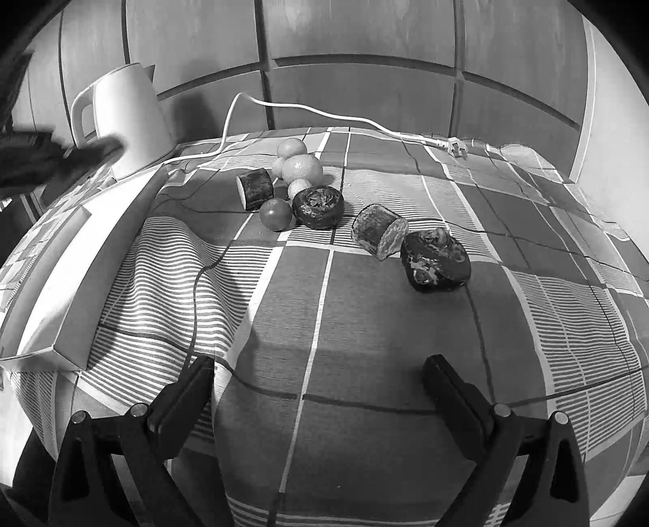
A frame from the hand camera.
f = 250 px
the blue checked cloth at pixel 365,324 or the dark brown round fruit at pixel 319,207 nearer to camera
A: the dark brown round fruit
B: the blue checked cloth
B
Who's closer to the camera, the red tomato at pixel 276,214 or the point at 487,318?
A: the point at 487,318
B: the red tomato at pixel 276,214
A
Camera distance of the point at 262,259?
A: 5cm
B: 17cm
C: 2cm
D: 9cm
B
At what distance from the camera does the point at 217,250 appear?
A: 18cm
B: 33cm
A
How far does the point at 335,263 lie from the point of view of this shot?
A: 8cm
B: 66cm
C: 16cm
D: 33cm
C
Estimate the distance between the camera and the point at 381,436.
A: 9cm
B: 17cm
A
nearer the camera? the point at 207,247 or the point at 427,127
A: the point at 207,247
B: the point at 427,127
A
